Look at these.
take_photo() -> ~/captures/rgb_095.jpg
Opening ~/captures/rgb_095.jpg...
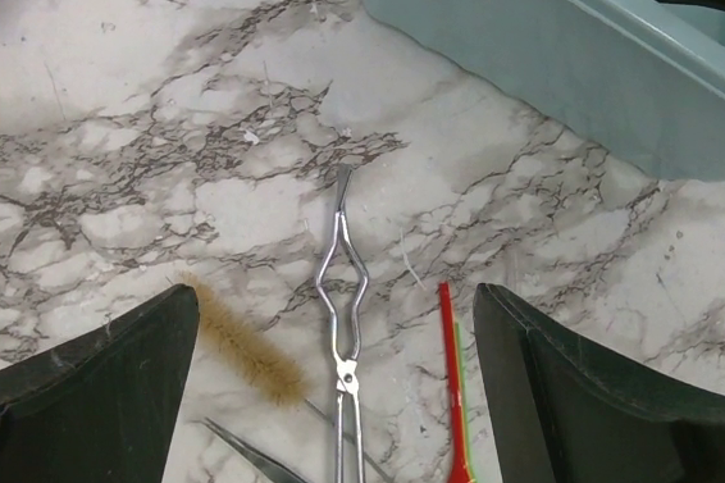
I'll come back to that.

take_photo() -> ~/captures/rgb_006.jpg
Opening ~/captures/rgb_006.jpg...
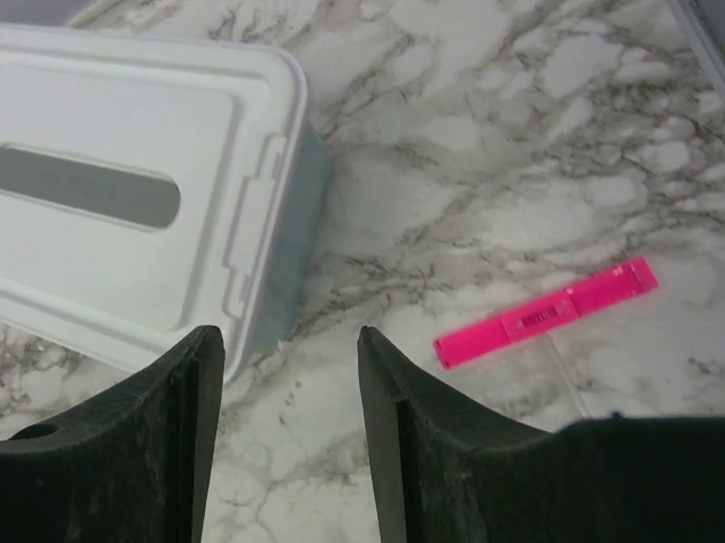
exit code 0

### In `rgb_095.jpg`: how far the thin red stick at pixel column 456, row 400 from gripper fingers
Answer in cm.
20.9 cm from the fingertips.

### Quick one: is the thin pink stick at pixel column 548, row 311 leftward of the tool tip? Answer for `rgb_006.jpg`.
No

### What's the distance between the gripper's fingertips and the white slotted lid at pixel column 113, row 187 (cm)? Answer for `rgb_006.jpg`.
Roughly 22.0 cm.

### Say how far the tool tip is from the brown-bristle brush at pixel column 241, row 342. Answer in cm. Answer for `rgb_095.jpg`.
About 17.1 cm.

